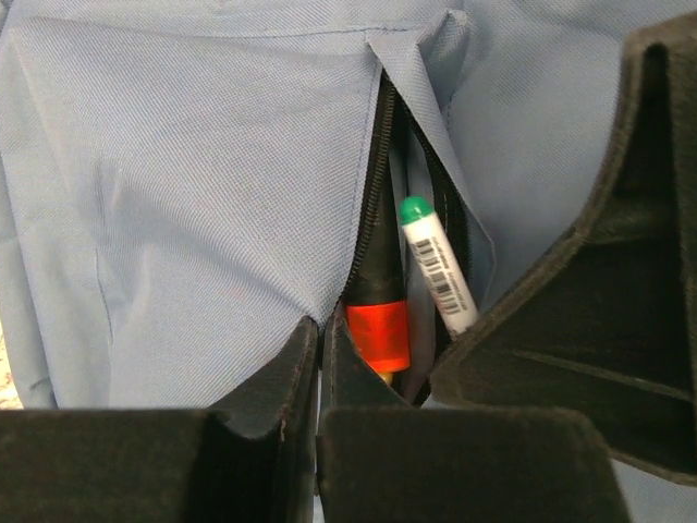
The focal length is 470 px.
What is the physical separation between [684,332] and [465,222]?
0.089 meters

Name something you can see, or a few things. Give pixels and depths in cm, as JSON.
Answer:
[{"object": "bag", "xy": [186, 186], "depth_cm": 16.5}]

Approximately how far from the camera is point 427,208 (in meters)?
0.150

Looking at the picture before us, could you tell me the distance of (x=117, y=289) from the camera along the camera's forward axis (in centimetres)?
21.5

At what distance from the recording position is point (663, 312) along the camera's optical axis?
107 millimetres

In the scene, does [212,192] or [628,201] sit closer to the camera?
[628,201]

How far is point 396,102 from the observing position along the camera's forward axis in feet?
0.579

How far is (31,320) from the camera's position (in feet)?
0.830

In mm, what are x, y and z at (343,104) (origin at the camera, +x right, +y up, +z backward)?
(-2, 57, -170)

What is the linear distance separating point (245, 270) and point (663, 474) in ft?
0.428

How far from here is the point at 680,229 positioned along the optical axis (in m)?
0.090

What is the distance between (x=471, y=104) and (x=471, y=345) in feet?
0.380

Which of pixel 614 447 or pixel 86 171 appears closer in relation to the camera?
pixel 614 447

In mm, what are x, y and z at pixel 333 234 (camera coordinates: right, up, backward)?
(-5, 9, -157)

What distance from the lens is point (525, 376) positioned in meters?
0.141

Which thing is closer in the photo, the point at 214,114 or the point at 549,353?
the point at 549,353

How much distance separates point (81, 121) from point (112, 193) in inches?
1.19

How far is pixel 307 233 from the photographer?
0.157m
